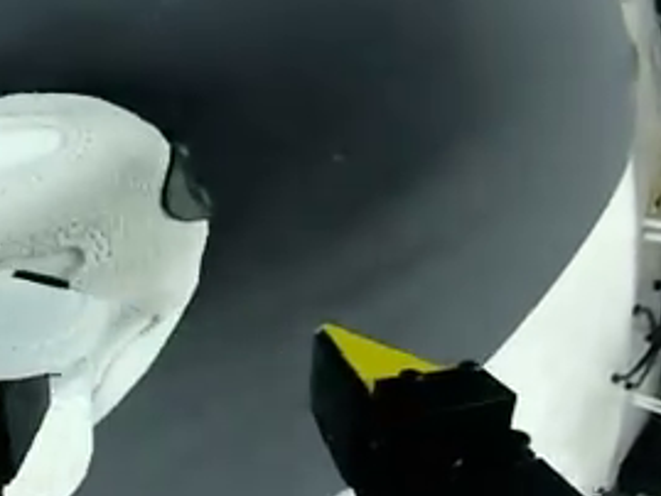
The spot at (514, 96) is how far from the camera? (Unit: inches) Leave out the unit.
10.6

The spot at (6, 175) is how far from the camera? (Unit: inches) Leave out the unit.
3.5

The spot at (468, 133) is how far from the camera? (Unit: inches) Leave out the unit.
9.8

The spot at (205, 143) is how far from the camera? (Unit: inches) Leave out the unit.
6.7

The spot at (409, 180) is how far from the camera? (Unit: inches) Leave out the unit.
9.1

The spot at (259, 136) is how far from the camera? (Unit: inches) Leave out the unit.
7.2

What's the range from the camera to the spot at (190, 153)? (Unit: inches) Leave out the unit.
6.6

